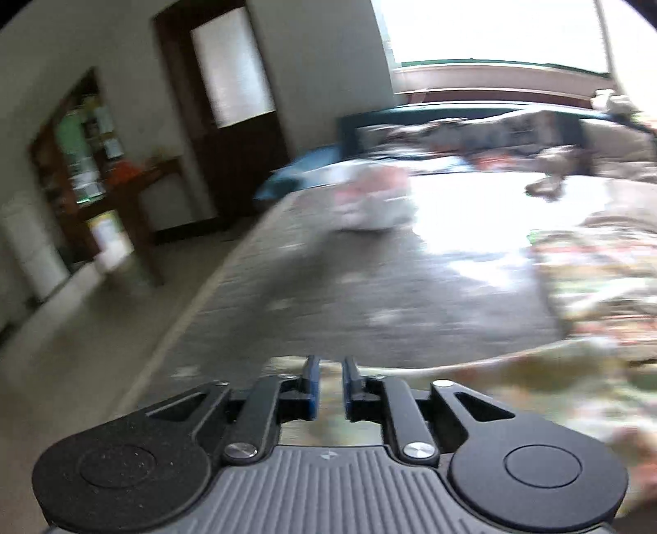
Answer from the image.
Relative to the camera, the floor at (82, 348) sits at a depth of 163cm.
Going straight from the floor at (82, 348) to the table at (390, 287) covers 233cm.
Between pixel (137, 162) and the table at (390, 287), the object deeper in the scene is pixel (137, 162).
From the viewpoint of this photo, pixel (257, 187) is 233cm away.
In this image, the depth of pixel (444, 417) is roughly 8cm.
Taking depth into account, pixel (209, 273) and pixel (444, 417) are 203cm apart.
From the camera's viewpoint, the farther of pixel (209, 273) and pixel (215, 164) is pixel (215, 164).
